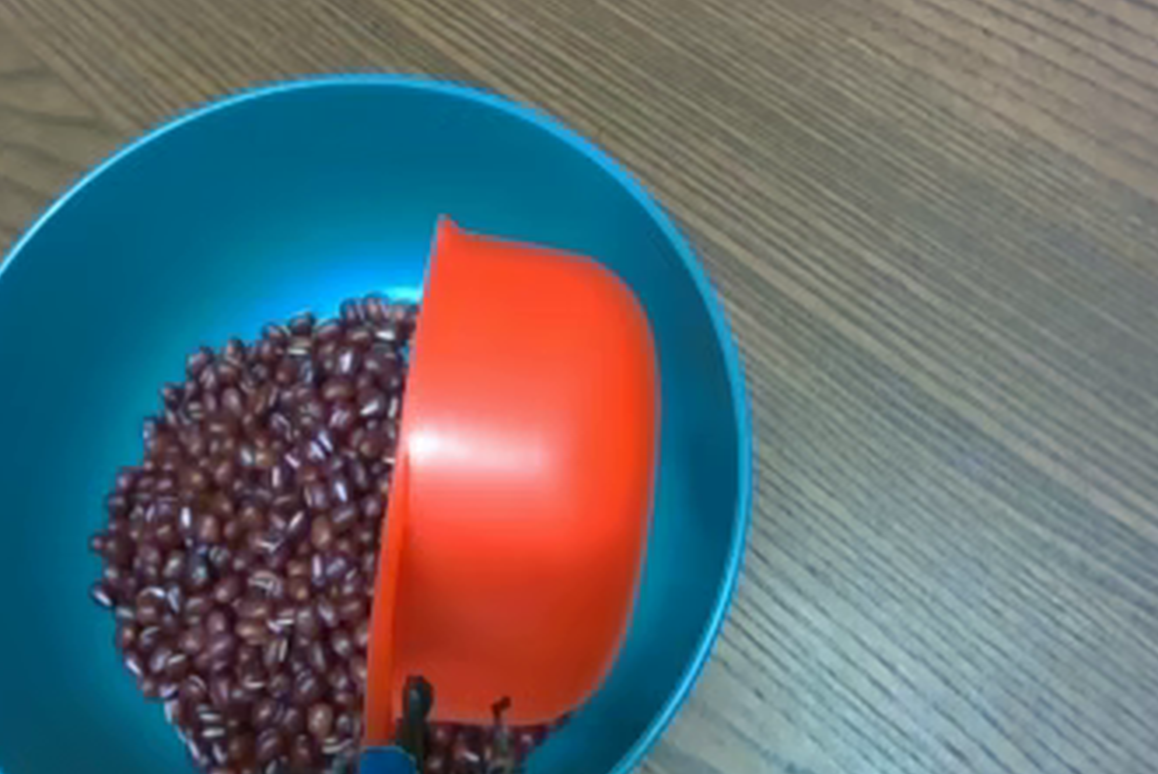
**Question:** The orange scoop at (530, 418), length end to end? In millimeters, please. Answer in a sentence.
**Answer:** Measured along its longest side, the orange scoop at (530, 418) is about 55 mm.

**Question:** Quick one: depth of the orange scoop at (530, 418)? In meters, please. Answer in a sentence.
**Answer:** The distance between the lens and the orange scoop at (530, 418) is 0.120 m.

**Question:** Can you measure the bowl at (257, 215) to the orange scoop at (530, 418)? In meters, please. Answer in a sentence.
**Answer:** The direct distance between the bowl at (257, 215) and the orange scoop at (530, 418) works out to 0.168 m.

